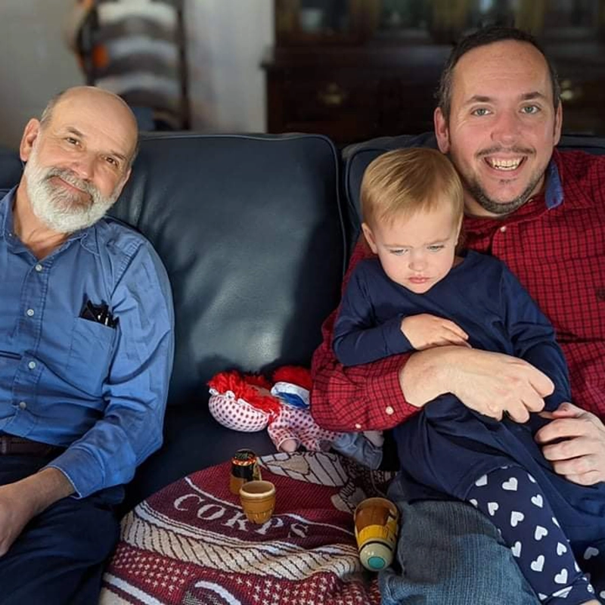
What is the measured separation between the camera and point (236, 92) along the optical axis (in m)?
4.46

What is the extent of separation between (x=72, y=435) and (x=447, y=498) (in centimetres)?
73

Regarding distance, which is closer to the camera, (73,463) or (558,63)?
(73,463)

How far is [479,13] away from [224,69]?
141 cm

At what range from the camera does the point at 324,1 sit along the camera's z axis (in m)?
3.86

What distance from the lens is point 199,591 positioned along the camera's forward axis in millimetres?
1245

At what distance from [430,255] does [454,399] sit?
0.26 meters

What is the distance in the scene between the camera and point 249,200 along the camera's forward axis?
1788mm

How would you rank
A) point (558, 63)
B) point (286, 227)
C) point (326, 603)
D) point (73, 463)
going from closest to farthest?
point (326, 603) < point (73, 463) < point (286, 227) < point (558, 63)

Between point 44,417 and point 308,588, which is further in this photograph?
point 44,417

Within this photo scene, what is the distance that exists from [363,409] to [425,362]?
0.16 m

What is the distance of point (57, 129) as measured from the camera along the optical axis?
165 cm

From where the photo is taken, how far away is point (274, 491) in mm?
1385

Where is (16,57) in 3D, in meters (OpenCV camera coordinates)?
(-1.58, -1.36, 4.41)

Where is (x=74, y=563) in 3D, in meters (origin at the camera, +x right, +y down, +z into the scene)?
(-0.37, 0.42, 1.29)

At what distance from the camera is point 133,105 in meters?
4.06

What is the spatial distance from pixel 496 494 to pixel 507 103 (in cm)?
80

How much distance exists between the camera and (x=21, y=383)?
1539mm

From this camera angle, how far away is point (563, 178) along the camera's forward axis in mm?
1622

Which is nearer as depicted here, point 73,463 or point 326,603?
point 326,603

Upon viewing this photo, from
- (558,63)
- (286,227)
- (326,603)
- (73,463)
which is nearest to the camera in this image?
(326,603)

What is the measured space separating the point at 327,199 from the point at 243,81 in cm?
284

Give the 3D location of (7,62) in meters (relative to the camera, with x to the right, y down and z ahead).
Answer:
(-1.63, -1.33, 4.41)
